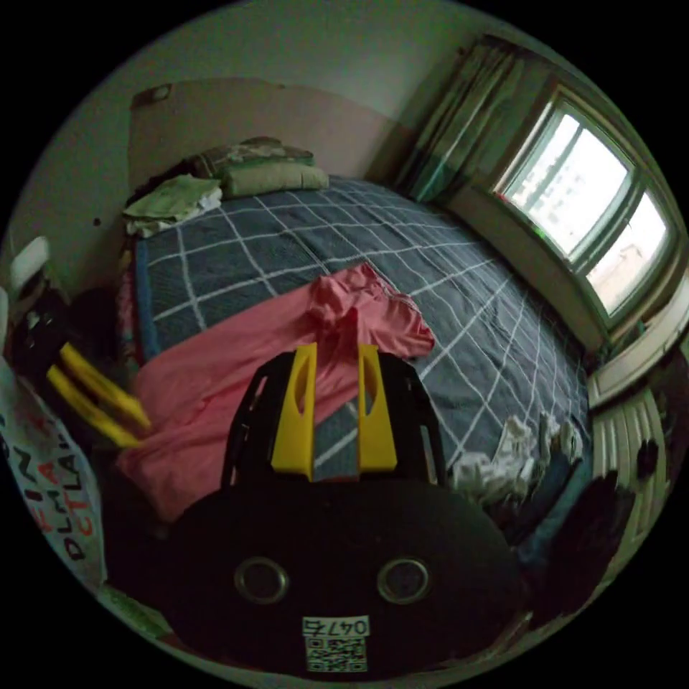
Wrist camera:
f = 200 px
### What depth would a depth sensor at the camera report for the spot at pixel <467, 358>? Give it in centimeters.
53.9 cm

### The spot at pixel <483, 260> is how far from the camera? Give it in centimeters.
109.5 cm

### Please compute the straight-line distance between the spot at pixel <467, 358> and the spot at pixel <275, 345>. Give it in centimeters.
52.9 cm

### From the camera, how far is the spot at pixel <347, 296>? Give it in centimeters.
47.5 cm

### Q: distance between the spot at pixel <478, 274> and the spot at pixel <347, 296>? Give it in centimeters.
87.8 cm

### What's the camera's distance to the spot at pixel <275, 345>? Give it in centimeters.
36.1 cm

